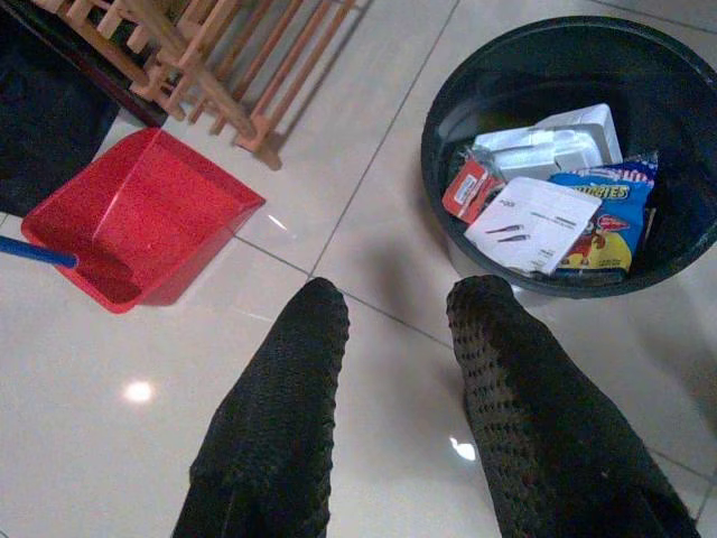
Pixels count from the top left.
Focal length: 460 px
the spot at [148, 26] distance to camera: 45 centimetres
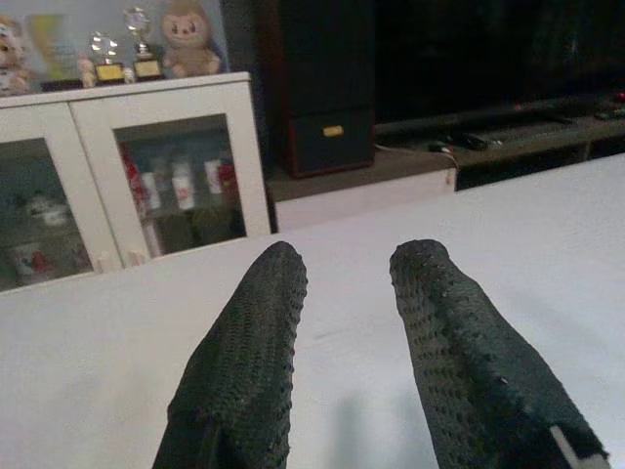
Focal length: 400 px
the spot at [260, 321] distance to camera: 7 centimetres
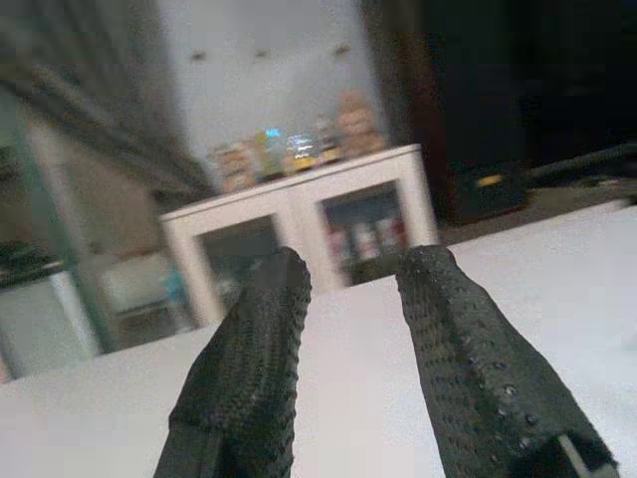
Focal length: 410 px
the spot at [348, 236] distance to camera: 114 centimetres
